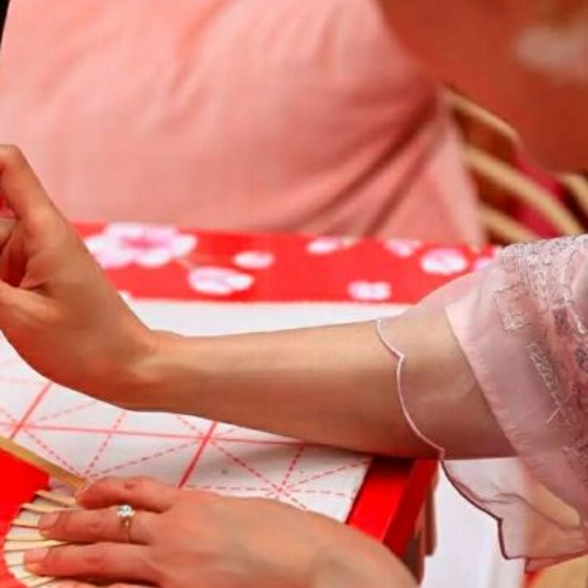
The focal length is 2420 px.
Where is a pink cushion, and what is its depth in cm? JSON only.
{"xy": [211, 104], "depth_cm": 163.2}
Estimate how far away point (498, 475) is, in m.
1.175
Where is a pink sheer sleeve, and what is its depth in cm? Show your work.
Position in the image: (509, 393)
Opposite edges: (503, 251), (533, 564)
Span in the image = √((533 − 503)² + (564 − 251)²) = 314 px
True span ≈ 14.9 cm
Depth = focal length × true span ÷ span in the image = 2420 × 14.9 ÷ 314 = 114.8 cm
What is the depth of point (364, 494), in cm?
110.9
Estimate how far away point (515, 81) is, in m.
0.972
